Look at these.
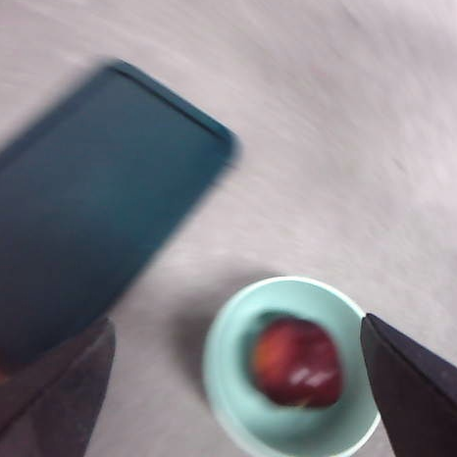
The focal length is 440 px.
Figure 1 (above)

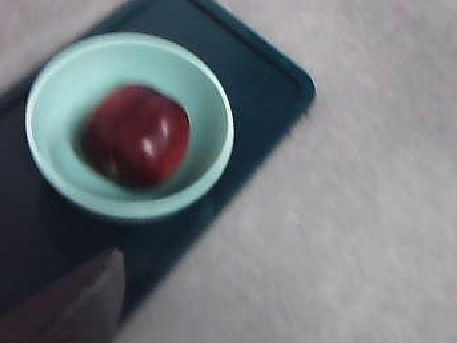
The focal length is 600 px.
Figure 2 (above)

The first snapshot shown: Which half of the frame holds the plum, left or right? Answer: Right
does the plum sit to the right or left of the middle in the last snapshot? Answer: Left
